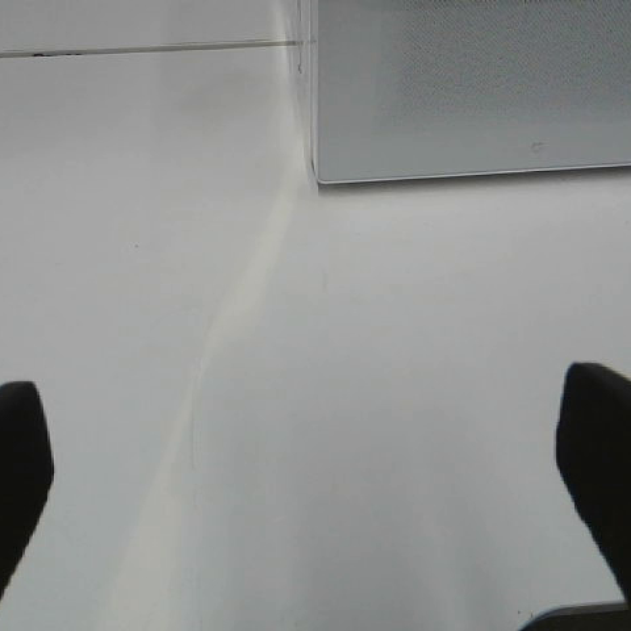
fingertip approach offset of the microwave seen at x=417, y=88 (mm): 390
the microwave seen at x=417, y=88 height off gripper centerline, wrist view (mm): 39 up
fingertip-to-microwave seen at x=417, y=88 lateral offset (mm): 87 to the right
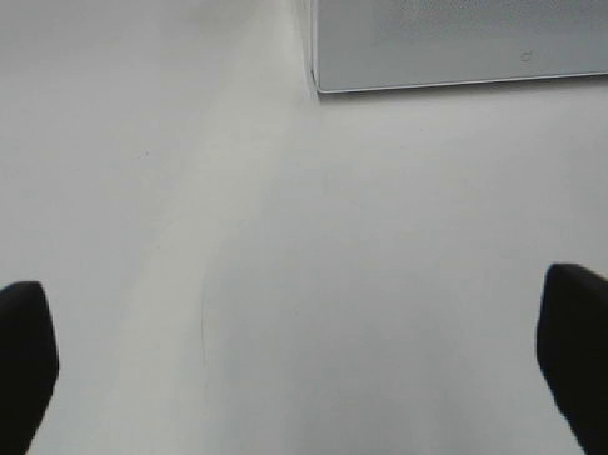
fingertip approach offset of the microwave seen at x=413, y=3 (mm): 381
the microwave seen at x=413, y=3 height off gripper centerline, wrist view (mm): 40 up
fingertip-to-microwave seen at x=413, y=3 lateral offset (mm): 92 to the right
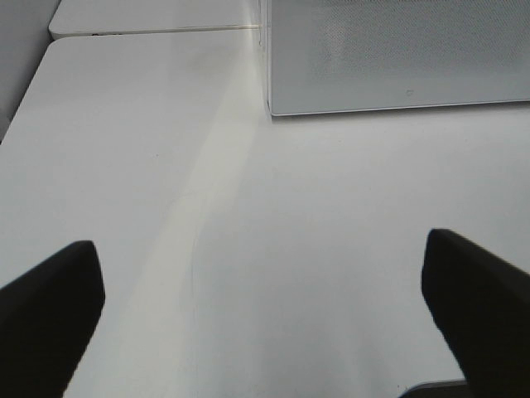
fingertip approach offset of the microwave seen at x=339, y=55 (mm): 389
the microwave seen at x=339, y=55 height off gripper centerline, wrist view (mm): 39 up
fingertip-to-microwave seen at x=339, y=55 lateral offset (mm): 93 to the right
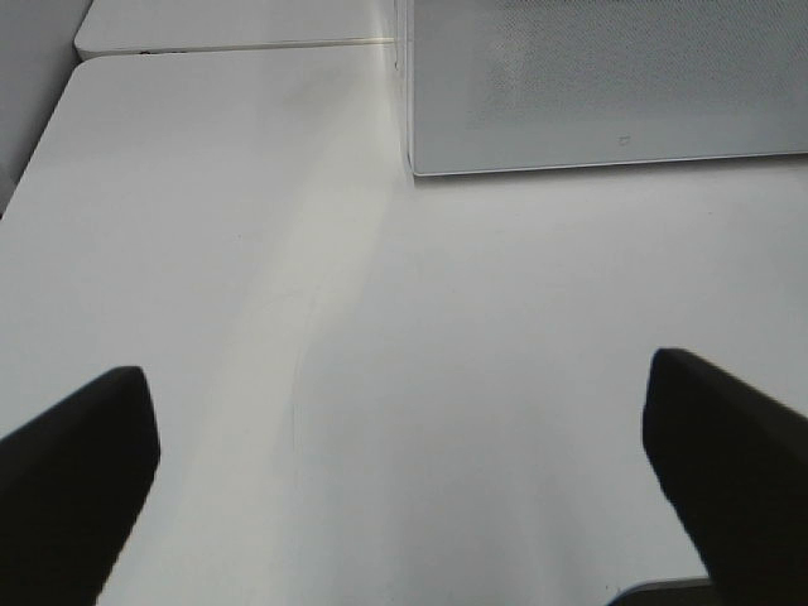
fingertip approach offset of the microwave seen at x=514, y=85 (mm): 390
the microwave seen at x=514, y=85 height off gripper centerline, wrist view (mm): 39 up
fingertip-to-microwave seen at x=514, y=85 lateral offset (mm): 91 to the right
